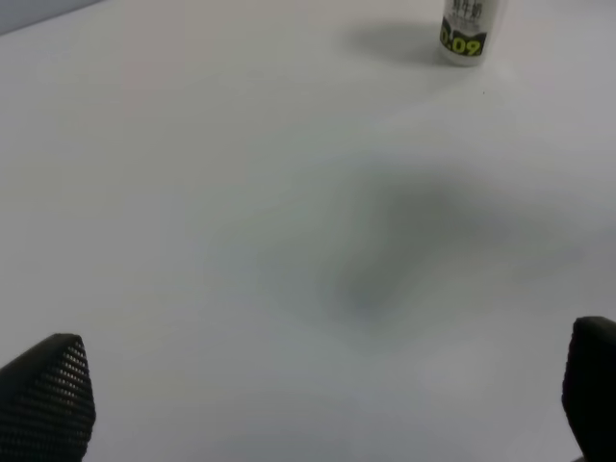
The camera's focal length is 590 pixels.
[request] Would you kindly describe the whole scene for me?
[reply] The photo shows a mostly empty, smooth, pale surface seen from above. A light-coloured object with dark markings and a yellow-green printed number stands near the top right, partly out of view. Dark, ridged gripper fingers show at the lower left and right edges.
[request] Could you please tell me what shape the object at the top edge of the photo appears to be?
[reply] It appears to be roughly cylindrical, though its top is cut off by the edge of the photo.
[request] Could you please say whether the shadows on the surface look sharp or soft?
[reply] They look soft and blurry.
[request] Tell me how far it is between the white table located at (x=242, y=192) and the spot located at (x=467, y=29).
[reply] 9.9 inches.
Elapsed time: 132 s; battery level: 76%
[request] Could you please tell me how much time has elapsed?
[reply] 132 s
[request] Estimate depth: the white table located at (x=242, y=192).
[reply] 19.8 inches.
